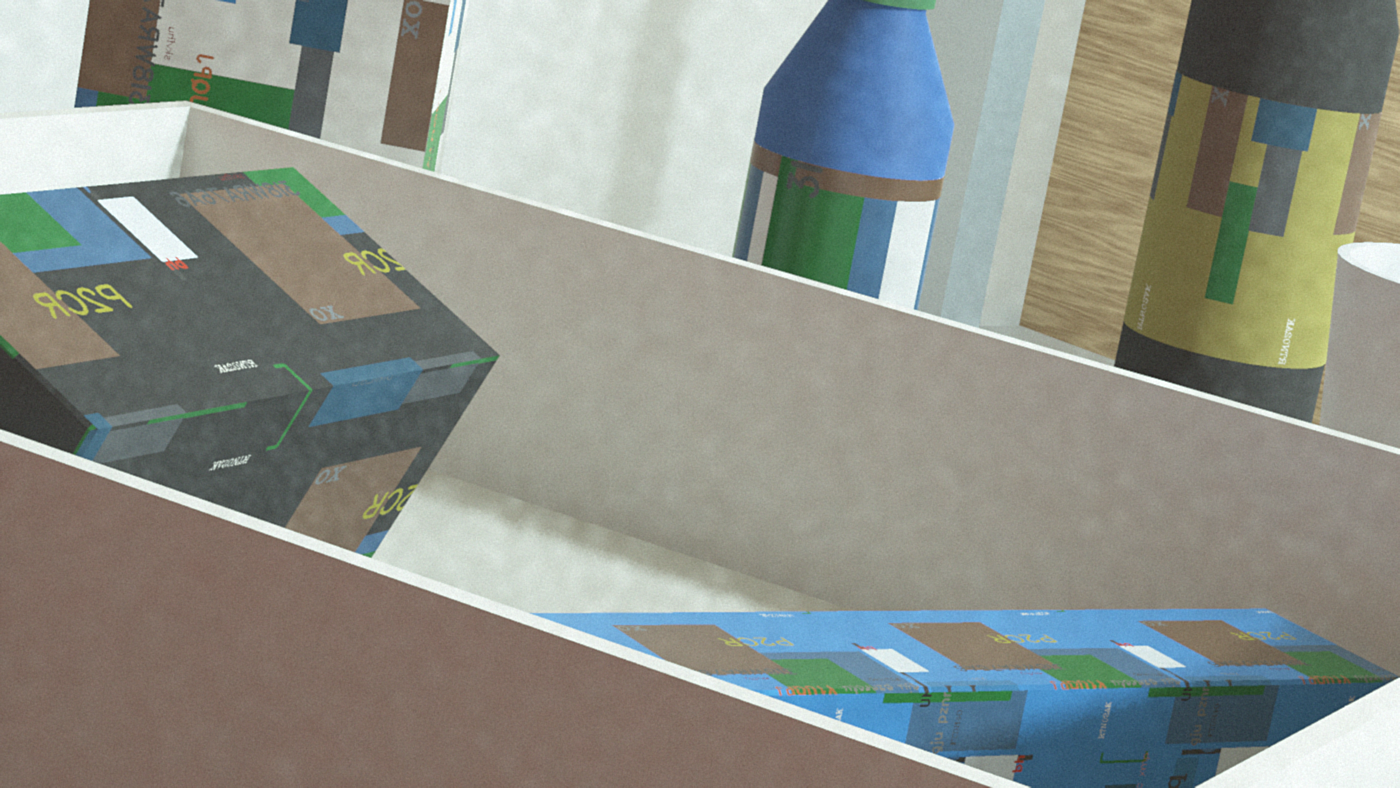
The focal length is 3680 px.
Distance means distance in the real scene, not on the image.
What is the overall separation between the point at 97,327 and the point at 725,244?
3814 millimetres

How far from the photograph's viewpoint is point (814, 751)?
53.3 centimetres

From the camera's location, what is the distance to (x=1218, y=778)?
1.782 feet

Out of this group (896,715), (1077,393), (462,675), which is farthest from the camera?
(1077,393)

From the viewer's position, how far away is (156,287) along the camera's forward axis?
2.256 feet

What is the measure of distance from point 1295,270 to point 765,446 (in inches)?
9.40

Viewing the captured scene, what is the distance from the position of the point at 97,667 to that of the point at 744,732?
0.392 ft

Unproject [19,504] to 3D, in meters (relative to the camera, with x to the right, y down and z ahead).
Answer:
(-0.111, 0.018, 0.601)

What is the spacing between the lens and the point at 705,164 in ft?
14.46

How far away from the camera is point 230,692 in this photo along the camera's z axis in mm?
584

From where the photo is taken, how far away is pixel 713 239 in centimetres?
445.3

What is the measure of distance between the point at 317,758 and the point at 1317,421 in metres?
4.07

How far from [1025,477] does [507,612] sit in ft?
0.97

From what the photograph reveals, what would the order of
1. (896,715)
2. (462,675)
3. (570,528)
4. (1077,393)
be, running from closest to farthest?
1. (462,675)
2. (896,715)
3. (1077,393)
4. (570,528)

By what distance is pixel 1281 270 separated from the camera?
3.428 ft

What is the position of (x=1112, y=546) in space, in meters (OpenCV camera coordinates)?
(0.093, 0.034, 0.829)

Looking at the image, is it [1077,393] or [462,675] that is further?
[1077,393]

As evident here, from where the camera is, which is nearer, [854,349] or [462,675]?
[462,675]

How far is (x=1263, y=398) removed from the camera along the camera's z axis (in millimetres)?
1054

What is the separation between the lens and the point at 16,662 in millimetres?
605

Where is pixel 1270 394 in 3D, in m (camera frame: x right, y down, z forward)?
(0.163, 0.000, 1.055)

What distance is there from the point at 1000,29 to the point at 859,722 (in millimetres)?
2925

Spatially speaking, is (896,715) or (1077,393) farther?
(1077,393)
